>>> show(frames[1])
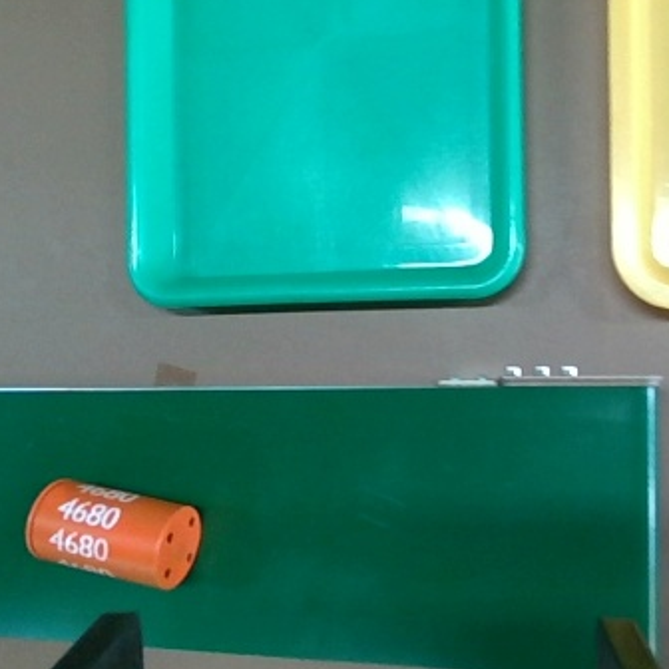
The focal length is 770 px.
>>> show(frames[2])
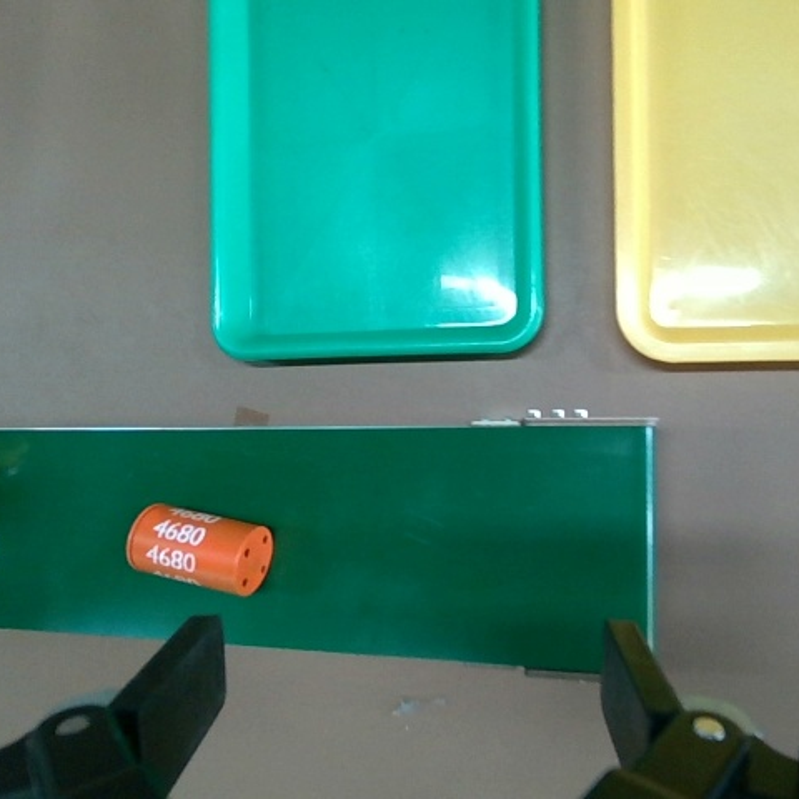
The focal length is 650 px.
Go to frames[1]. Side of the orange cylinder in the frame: left.
